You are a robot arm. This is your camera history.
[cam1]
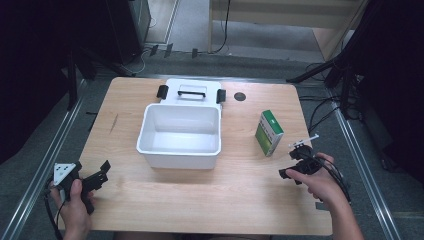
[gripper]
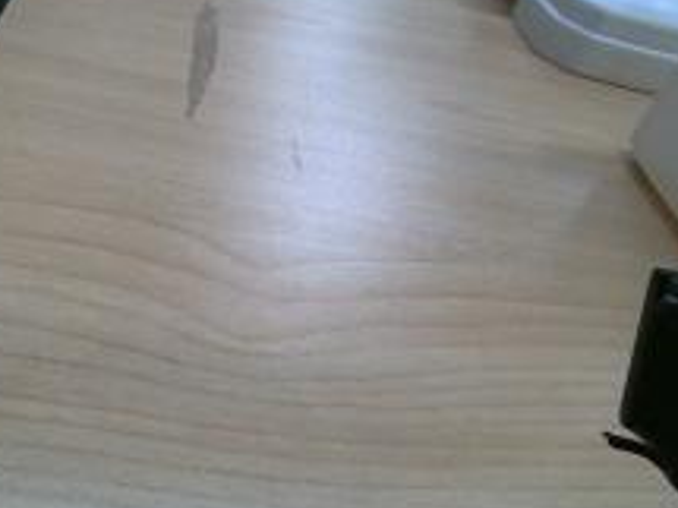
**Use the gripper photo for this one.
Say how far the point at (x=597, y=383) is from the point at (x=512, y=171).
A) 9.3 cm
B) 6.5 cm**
A) 9.3 cm

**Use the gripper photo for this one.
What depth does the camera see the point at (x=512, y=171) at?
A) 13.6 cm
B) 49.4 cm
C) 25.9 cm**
C) 25.9 cm

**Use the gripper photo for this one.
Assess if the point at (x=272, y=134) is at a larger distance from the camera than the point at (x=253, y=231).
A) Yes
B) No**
A) Yes

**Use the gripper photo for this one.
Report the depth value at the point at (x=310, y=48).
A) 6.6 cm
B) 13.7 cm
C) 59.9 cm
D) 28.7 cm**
D) 28.7 cm

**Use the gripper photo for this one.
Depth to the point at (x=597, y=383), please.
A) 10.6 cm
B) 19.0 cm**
B) 19.0 cm

